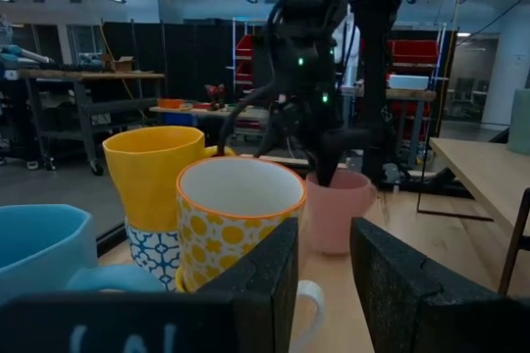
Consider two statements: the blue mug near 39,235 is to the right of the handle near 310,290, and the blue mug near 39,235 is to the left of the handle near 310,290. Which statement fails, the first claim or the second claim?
the first claim
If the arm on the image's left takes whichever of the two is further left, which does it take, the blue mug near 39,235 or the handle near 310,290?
the blue mug
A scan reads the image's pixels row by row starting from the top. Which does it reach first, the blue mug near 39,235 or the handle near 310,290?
the blue mug
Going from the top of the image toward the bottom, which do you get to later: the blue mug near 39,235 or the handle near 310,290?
the handle
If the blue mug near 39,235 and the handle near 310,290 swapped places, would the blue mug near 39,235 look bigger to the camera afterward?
no
